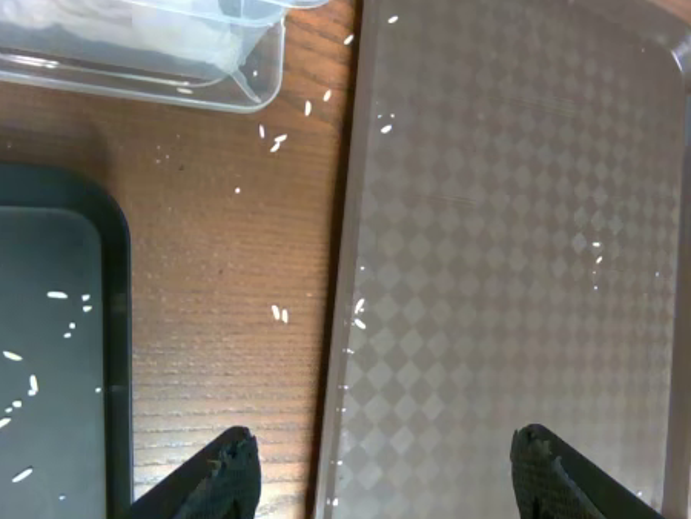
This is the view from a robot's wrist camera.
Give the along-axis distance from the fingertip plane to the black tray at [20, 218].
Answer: 11.1 cm.
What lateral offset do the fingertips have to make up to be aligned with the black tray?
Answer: Left by 14.0 cm.
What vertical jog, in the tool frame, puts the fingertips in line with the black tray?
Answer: Up by 0.7 cm.
